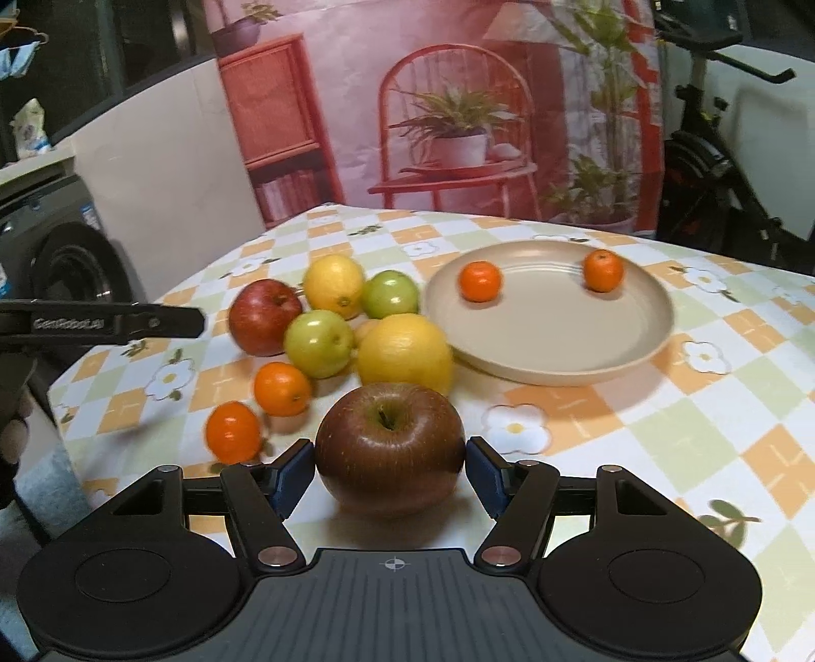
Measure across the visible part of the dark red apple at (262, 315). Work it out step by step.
Real span ≈ 6.2 cm
Endpoints: (245, 352), (280, 281)
Span in pixels = √((280 - 245)² + (352 - 281)²) = 79 px
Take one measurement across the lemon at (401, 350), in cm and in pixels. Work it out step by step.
Real span ≈ 5.2 cm
Endpoints: (360, 345), (452, 357)
Span in pixels = √((452 - 360)² + (357 - 345)²) = 93 px
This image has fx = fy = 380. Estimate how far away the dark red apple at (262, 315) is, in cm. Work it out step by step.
Depth = focal length × real span / span in pixels = 380 × 6.2 / 79 = 29.8 cm
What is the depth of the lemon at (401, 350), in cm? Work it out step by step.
Depth = focal length × real span / span in pixels = 380 × 5.2 / 93 = 21.2 cm
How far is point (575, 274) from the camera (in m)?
0.316
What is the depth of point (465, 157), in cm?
86.2
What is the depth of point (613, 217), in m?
1.002
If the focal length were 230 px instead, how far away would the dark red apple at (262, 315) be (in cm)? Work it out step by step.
Depth = focal length × real span / span in pixels = 230 × 6.2 / 79 = 18.1 cm
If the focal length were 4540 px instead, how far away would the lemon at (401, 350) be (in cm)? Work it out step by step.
Depth = focal length × real span / span in pixels = 4540 × 5.2 / 93 = 253.8 cm
